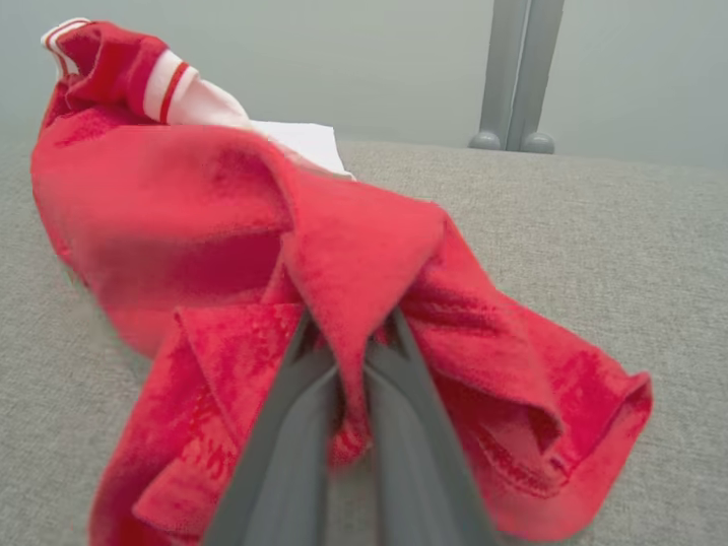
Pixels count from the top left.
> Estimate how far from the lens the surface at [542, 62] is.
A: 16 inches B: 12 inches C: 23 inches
C
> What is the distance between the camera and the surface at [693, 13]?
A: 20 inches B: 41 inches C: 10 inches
A
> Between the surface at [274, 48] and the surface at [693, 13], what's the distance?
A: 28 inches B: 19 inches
B
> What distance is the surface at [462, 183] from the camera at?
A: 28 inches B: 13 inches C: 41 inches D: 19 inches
B
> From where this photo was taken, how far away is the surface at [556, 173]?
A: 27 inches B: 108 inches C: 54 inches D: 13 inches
D
